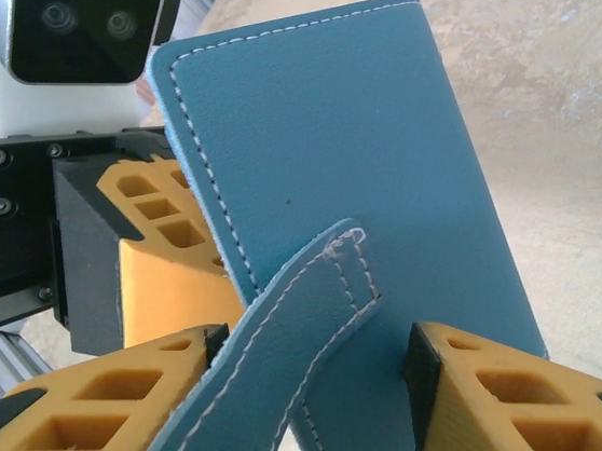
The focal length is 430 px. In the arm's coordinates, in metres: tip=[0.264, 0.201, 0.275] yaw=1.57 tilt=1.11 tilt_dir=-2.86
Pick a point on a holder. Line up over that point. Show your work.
Holder: pixel (330, 138)
Spot straight below the gripper: (511, 423)
Gap right in the image ≈ 0.016 m (measured in the arm's xy plane; from this camera angle, the point appears left of the landing spot)
Gap up in the image ≈ 0.035 m
Image right, in the arm's axes = (cos(yaw), sin(yaw)) = (cos(1.57), sin(1.57)) = (0.001, 1.000)
Image up, in the arm's axes = (-sin(yaw), cos(yaw)) = (-1.000, 0.001)
Move = gap right · image right + gap up · image up = 0.016 · (0.001, 1.000) + 0.035 · (-1.000, 0.001) = (-0.035, 0.016) m
New position = tip + move = (0.264, 0.201) + (-0.035, 0.016) = (0.229, 0.217) m
Length of the move = √((-0.035)² + 0.016²) = 0.038 m
Lined up already (within 0.02 m)? 0.038 ≥ 0.02, so no
